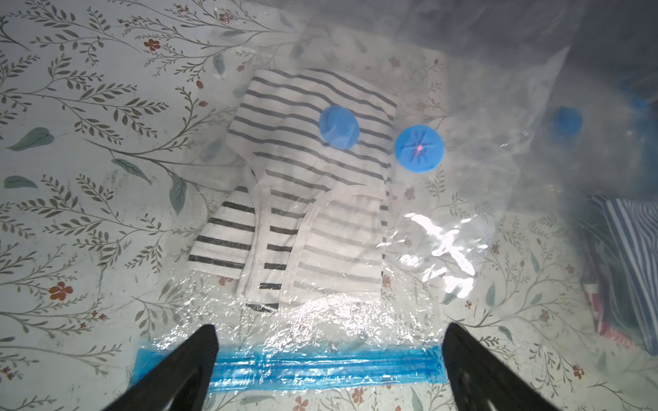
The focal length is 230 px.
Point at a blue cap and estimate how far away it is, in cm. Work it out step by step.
Position in the image: (339, 124)
Opposite edges: (324, 110), (354, 143)
Size in the image = sqrt((354 - 324)^2 + (143 - 110)^2) = 45 px
Actual size ≈ 5.6 cm
Depth = focal length * actual size / size in the image = 230 * 5.6 / 45 = 28.6 cm
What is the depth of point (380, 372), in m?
0.241
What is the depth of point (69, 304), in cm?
19.3
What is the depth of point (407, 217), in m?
0.294
